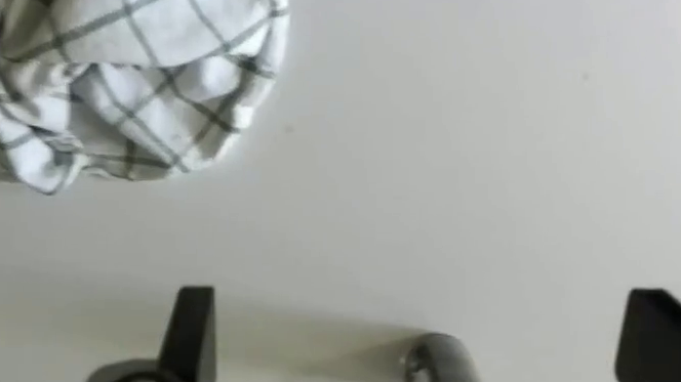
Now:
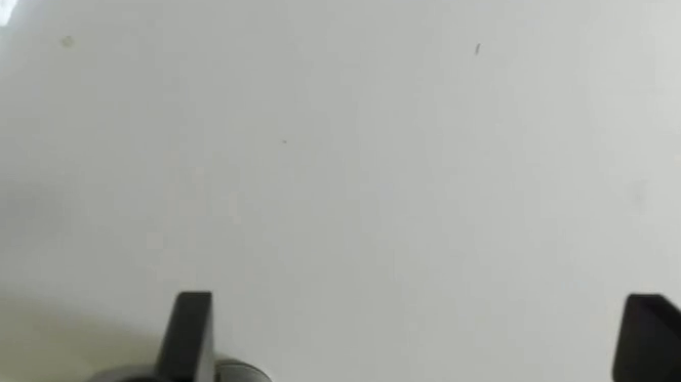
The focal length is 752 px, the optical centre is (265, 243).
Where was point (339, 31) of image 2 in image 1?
[481, 85]
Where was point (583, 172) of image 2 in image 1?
out of view
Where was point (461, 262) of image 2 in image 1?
[601, 235]
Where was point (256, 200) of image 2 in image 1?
[437, 215]
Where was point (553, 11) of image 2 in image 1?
[643, 39]
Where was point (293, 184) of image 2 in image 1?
[463, 199]
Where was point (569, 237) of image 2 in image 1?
out of view
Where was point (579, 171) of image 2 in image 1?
out of view
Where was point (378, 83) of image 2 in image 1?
[516, 116]
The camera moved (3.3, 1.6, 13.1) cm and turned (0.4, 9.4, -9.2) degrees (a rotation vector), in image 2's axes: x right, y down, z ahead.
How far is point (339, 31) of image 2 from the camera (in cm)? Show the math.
Match in image 1: (481, 85)
Lens distortion: small
Without the rotation = (481, 85) rotated by (-0.4, -9.4, 9.2) degrees = (374, 121)
Shift in y = 121 - 31 = 90 px
Pixels from centre = 121 - 243 = -122 px
Depth = (focal length * move down - pixels from centre * move ahead) / shift = (752 * 1.6 - (-122) * 13.1) / 90 = (1203.2 - (-1598.2)) / 90 = 2801.4 / 90 = 31.1 cm
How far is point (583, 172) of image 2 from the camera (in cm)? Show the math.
Match in image 1: out of view, so can't triangulate
Depth by eye: about 32.7 cm
